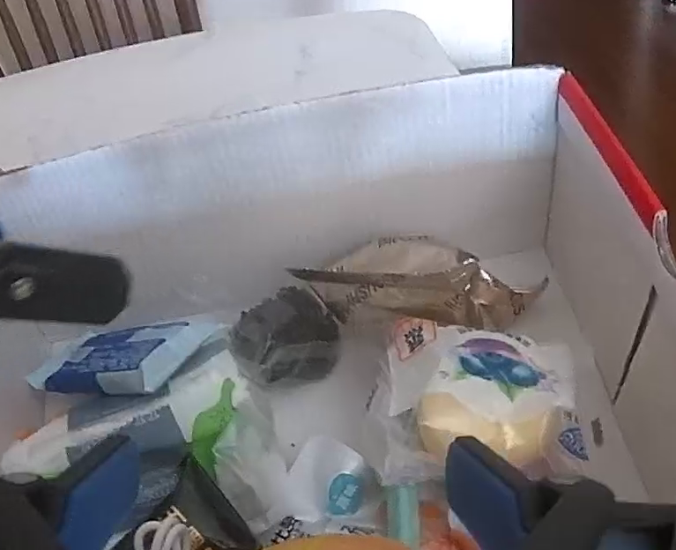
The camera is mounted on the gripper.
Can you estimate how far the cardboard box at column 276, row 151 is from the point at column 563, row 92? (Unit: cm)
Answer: approx. 12.4 centimetres
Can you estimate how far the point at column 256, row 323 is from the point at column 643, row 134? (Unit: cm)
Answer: approx. 164.2 centimetres
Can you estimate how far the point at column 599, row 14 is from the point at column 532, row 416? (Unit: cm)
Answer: approx. 227.2 centimetres
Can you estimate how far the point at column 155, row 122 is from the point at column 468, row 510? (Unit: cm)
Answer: approx. 41.6 centimetres
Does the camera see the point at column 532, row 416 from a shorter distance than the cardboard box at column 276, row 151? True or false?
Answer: true
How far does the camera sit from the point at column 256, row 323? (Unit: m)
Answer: approx. 0.282 metres
